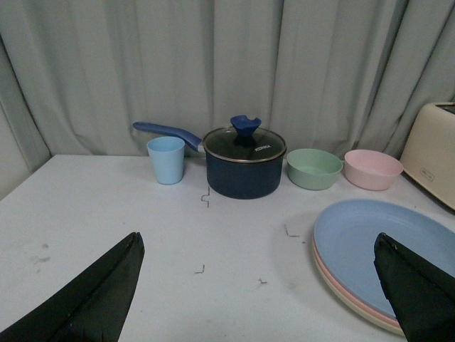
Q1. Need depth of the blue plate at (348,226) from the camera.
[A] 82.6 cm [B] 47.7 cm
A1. [B] 47.7 cm

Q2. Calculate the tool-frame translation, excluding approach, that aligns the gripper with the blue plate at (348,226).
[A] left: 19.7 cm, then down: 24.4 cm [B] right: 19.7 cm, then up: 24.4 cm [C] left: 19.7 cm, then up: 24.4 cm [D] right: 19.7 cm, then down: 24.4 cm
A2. [D] right: 19.7 cm, then down: 24.4 cm

